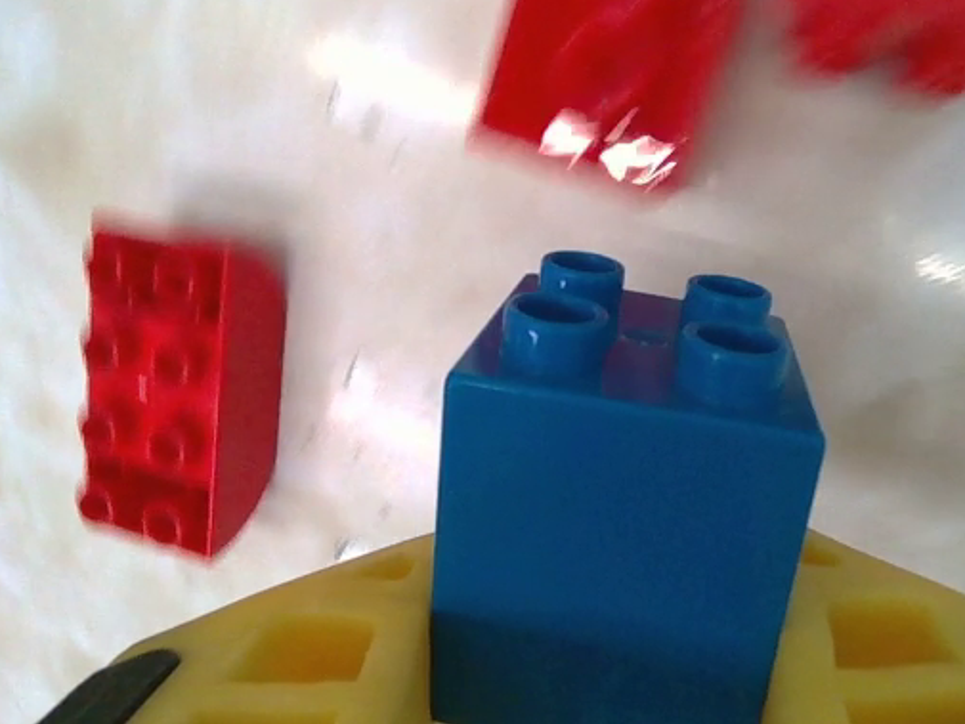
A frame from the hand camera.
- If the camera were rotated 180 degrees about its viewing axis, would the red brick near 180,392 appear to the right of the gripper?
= yes
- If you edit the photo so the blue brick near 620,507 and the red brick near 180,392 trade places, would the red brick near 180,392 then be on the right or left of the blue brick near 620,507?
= right
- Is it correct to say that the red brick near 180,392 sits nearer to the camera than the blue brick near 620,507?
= no
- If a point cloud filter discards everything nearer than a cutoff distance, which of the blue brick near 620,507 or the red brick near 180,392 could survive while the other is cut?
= the red brick
